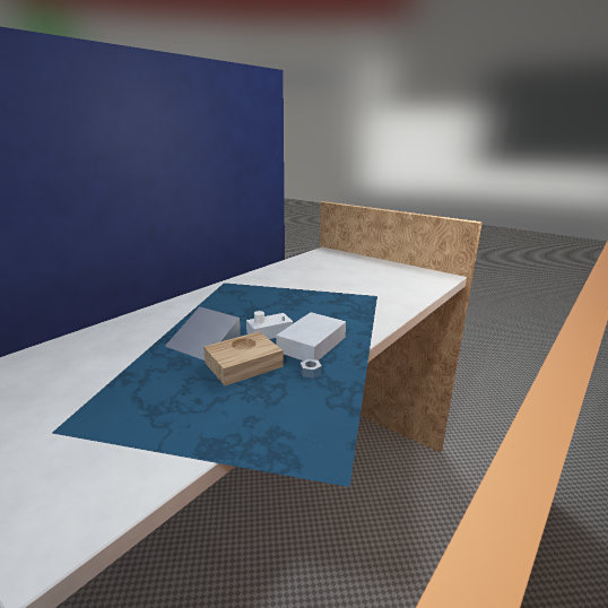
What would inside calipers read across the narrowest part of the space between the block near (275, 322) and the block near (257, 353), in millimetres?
21

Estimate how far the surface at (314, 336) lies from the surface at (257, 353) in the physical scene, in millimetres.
116

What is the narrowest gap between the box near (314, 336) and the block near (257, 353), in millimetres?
16

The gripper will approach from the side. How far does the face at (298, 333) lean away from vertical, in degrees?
90

